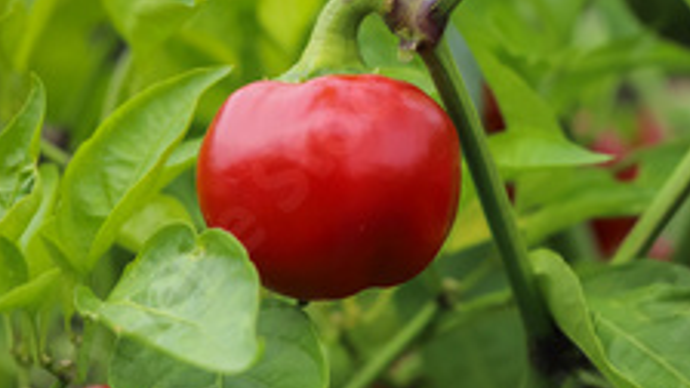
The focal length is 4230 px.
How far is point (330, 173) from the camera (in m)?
0.53
